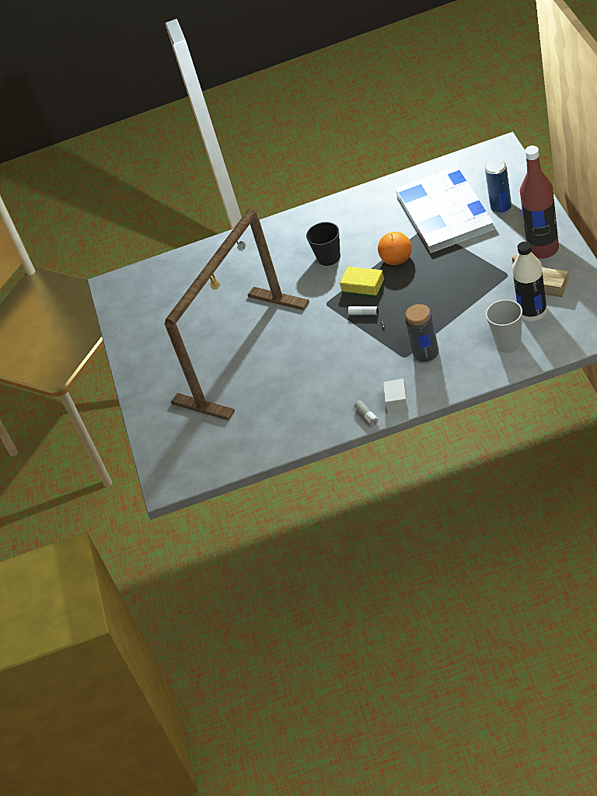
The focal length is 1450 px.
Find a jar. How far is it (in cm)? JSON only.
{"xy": [421, 333], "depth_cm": 323.6}
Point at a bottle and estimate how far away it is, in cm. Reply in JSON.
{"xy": [539, 207], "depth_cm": 334.1}
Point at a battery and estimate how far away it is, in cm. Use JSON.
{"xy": [366, 413], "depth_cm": 322.1}
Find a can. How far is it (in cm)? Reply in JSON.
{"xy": [497, 186], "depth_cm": 352.6}
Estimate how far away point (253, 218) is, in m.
3.33
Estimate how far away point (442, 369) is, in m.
3.29
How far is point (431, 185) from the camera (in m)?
3.68
